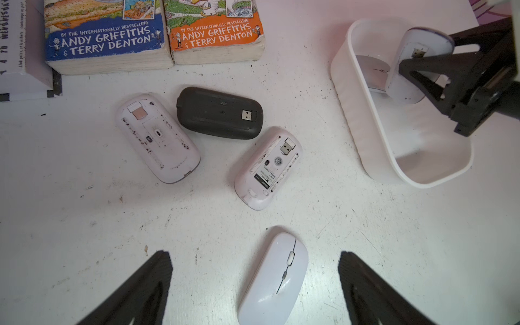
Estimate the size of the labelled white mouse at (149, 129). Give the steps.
Real size ≈ 11.0 cm
Opposite edges: (127, 101), (187, 175)
Size in pixels = √((187 - 127)² + (175 - 101)²) = 95 px
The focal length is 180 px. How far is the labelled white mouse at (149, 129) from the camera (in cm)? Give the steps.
Distance from the camera = focal length × real size / size in pixels = 180 × 11.0 / 95 = 20.8 cm
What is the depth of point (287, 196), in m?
0.26
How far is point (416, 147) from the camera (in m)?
0.33
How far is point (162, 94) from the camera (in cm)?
25.0
